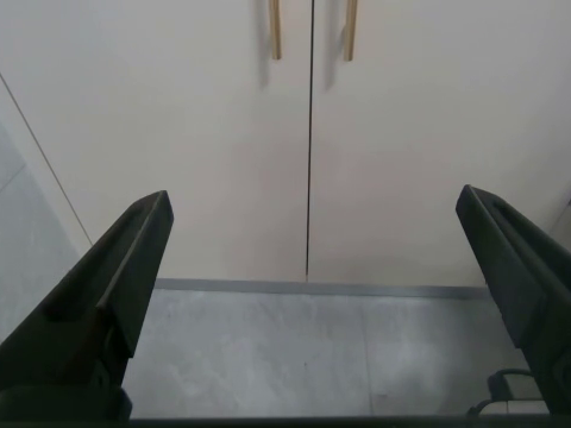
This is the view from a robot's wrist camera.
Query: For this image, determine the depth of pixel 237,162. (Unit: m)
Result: 0.552 m
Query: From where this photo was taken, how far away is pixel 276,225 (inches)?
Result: 25.1 in
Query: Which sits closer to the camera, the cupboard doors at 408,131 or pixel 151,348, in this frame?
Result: the cupboard doors at 408,131
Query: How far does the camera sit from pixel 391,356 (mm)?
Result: 749 mm
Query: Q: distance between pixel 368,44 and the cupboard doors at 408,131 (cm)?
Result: 12.8 cm
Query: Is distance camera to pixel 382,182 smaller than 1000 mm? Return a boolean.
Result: true
